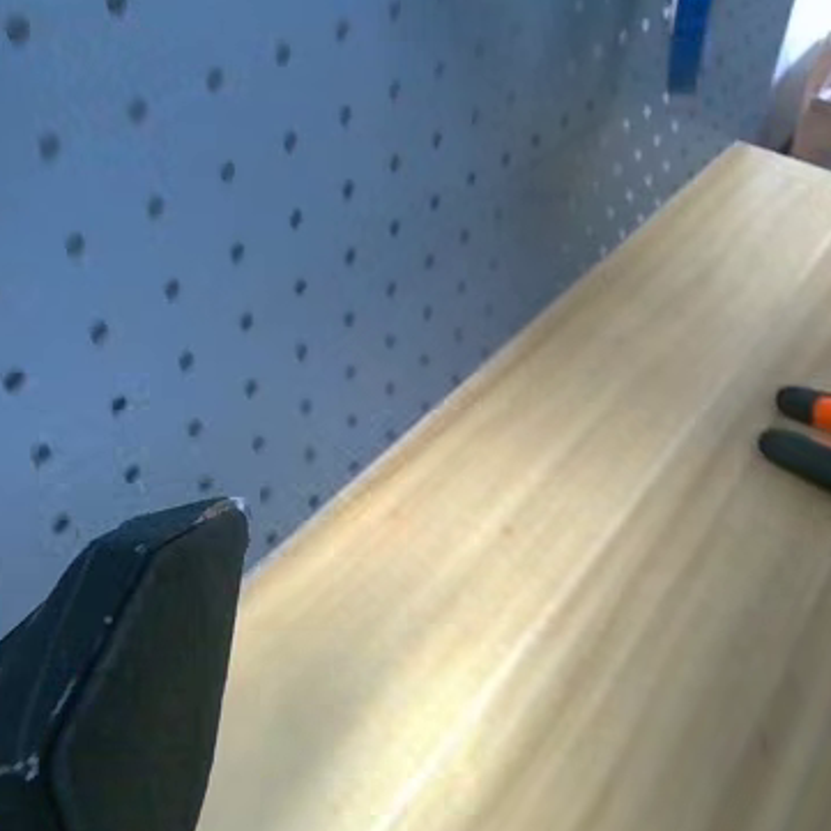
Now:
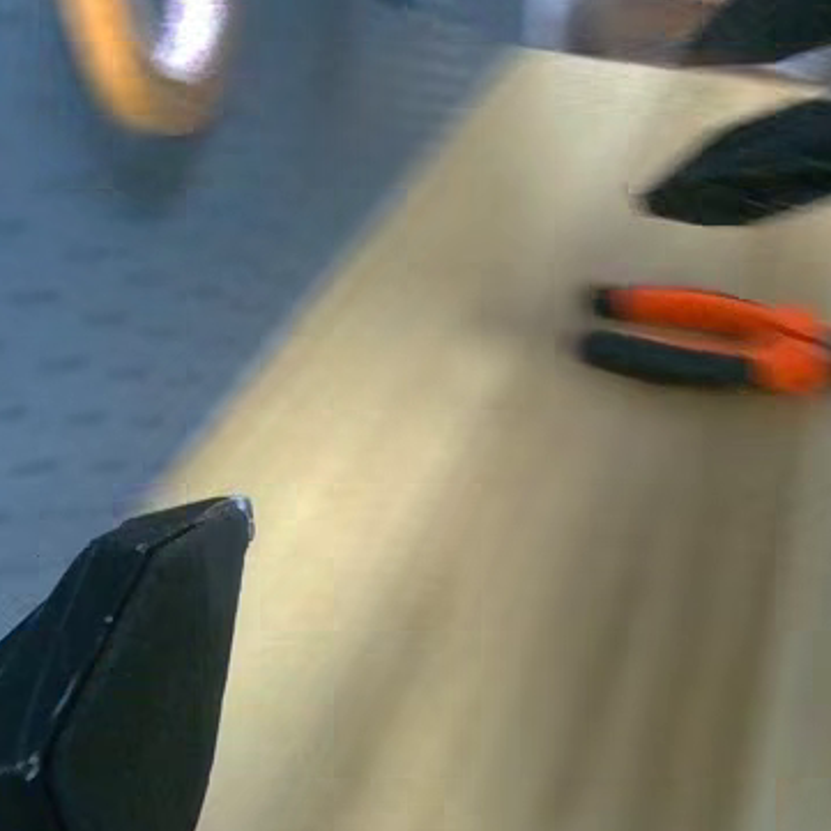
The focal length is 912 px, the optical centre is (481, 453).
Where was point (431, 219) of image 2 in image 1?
[633, 291]
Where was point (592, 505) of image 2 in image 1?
[759, 599]
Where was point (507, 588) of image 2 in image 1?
[666, 662]
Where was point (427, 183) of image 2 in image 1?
[632, 256]
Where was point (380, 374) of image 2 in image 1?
[567, 429]
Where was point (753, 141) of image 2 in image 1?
moved
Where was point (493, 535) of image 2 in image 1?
[658, 607]
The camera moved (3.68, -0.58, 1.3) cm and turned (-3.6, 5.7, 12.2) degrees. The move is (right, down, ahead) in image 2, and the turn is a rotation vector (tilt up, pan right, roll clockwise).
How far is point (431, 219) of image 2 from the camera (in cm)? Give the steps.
Match in image 1: (633, 291)
Lens distortion: small
Corrected for the turn = (633, 291) rotated by (3.6, -5.7, -12.2) degrees = (499, 214)
Shift in x = 499 − 431 = 68 px
Pixels from centre = 499 − 481 = 18 px
Depth = (focal length × move right − pixels from centre × move ahead) ÷ shift = (912 × 3.68 − 18 × 1.3) ÷ 68 = (3356.16 − 23.4) ÷ 68 = 3332.76 ÷ 68 = 49.0 cm
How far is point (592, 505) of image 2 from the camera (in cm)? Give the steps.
Match in image 1: (759, 599)
Lens distortion: small
Corrected for the turn = (759, 599) rotated by (3.6, -5.7, -12.2) degrees = (679, 488)
Shift in x = 679 − 592 = 87 px
Pixels from centre = 679 − 481 = 198 px
Depth = (focal length × move right − pixels from centre × move ahead) ÷ shift = (912 × 3.68 − 198 × 1.3) ÷ 87 = (3356.16 − 257.4) ÷ 87 = 3098.76 ÷ 87 = 35.6 cm
